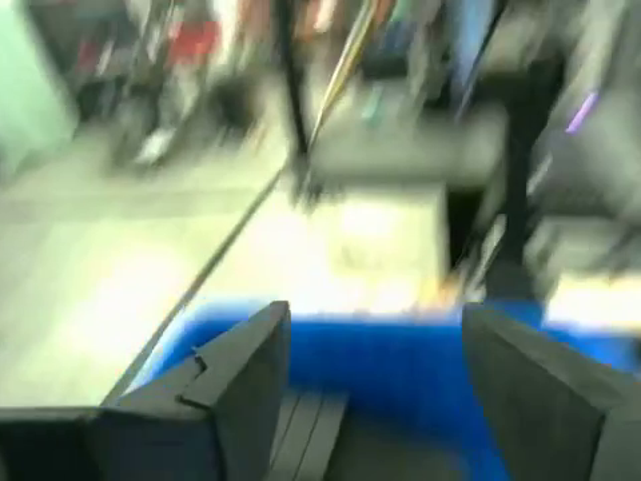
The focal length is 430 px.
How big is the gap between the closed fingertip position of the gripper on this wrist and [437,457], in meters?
0.390

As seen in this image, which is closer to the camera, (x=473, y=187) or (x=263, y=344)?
(x=263, y=344)

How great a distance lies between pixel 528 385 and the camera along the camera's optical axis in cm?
7.5

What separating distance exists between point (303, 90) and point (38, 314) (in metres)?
2.394

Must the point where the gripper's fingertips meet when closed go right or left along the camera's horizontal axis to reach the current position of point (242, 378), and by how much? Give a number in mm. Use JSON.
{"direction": "left", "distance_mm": 27}

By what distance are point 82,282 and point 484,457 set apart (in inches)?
113.28

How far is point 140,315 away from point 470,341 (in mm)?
2504

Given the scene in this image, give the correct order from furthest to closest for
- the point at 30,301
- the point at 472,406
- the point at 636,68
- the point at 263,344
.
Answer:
the point at 30,301 > the point at 636,68 > the point at 472,406 > the point at 263,344

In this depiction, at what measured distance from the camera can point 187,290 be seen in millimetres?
2490

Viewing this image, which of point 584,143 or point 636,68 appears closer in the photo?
point 584,143

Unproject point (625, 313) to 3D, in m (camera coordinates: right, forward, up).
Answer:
(0.421, 0.575, -0.100)

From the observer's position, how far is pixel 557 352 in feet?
0.247

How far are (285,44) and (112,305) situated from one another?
209.4cm

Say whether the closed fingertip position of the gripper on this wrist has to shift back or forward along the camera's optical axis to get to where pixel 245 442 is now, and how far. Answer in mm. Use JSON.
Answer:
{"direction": "back", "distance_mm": 36}

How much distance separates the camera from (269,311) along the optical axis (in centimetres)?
9.8

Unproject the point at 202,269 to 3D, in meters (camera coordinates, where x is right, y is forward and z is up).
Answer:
(-0.713, 2.647, -0.174)

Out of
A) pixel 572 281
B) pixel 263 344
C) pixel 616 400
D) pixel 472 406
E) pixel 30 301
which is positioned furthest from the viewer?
pixel 30 301

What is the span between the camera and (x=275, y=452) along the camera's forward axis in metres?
0.412

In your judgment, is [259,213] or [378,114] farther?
[259,213]

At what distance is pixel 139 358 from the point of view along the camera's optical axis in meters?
2.103

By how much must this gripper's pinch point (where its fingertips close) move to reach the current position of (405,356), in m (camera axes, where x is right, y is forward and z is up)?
(0.071, 0.321, -0.096)

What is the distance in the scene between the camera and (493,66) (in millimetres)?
436

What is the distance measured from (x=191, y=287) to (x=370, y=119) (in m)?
1.721

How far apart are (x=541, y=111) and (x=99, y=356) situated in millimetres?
2276

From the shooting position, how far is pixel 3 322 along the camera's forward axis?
8.380 ft

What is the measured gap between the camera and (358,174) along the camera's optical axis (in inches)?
36.31

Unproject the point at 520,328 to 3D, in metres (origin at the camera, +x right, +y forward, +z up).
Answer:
(0.041, 0.087, -0.018)
